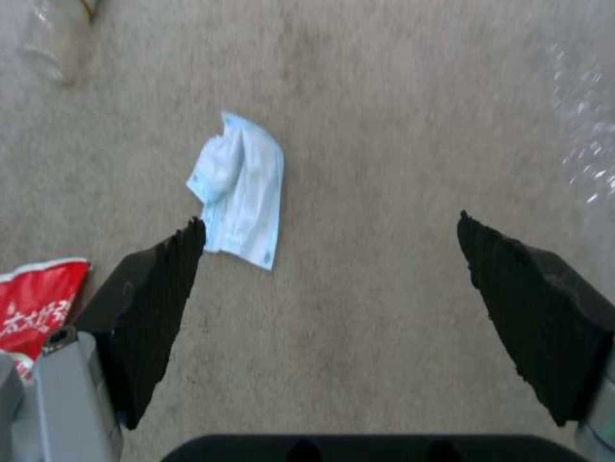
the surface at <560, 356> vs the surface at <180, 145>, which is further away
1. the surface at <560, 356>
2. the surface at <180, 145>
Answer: 2
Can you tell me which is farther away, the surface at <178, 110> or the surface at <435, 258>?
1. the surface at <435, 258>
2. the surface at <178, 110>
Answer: 2
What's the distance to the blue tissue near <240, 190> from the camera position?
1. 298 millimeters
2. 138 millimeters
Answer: 1
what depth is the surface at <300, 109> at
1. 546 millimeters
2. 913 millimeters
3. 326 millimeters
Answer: 3
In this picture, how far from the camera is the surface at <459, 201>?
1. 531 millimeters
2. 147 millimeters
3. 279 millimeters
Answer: 3
